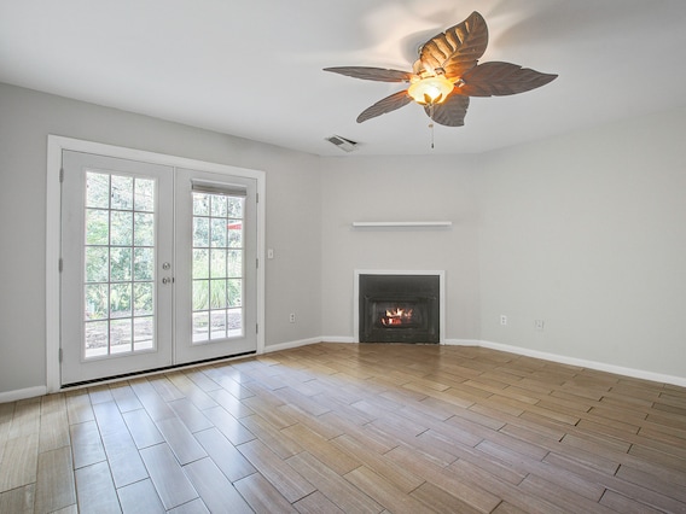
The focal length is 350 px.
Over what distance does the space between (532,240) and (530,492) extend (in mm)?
3110

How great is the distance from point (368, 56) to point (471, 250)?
3.05 meters

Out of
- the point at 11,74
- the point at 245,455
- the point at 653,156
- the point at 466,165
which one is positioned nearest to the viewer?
the point at 245,455

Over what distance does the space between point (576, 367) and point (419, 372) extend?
1.73m

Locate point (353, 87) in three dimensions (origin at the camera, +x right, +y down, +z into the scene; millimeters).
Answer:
(81, -1362, 2841)

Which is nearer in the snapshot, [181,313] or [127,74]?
[127,74]

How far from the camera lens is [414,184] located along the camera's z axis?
4772 millimetres

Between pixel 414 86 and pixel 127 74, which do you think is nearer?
pixel 414 86

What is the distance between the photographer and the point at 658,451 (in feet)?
6.99

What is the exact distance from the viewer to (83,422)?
94.9 inches

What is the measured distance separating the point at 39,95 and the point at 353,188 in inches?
130

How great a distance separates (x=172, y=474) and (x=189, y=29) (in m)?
2.53

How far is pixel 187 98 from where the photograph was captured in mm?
3017

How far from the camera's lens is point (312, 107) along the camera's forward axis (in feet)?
10.6

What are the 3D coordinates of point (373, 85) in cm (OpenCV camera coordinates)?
(24, -136, 279)

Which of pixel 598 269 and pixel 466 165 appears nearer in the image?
pixel 598 269

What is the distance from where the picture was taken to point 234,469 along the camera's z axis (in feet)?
6.15

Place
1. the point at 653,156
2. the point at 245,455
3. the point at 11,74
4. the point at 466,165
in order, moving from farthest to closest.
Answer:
the point at 466,165, the point at 653,156, the point at 11,74, the point at 245,455

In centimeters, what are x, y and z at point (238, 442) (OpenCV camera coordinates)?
(-64, 114, 216)

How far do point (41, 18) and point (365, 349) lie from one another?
4040 millimetres

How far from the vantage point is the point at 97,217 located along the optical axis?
3120mm

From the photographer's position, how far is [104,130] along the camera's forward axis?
3.17 metres

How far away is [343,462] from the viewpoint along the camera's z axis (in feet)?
6.43
